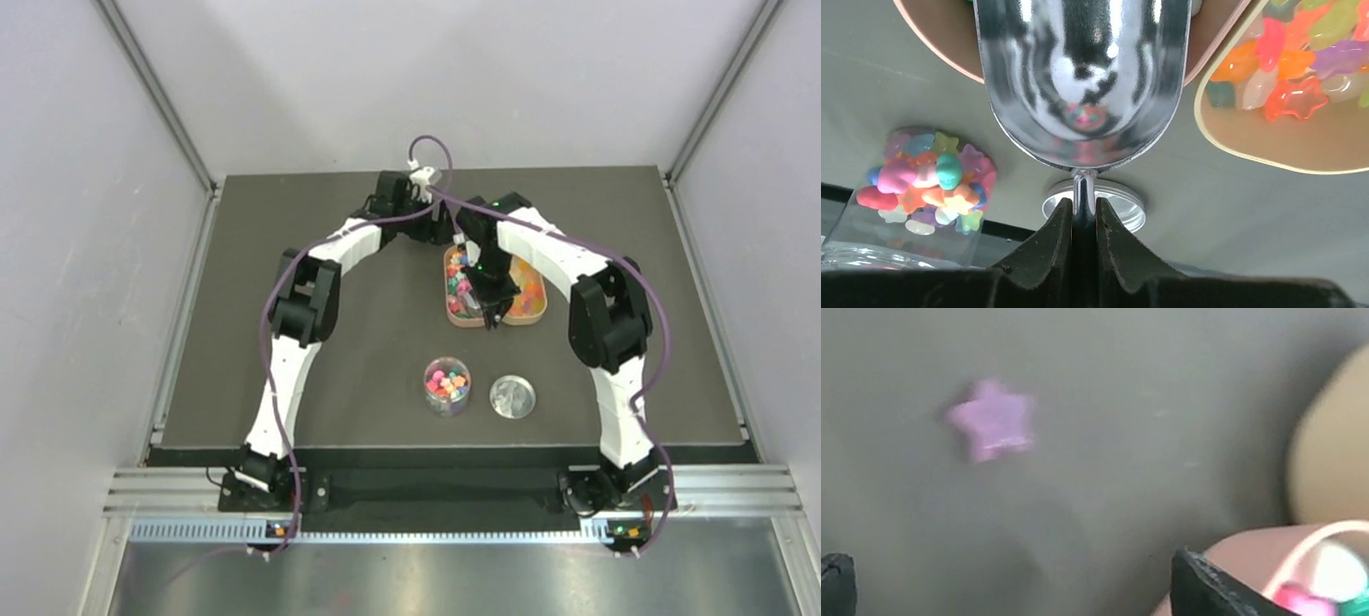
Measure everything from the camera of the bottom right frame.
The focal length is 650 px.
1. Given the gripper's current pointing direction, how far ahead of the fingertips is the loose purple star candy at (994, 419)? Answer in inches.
1.7 inches ahead.
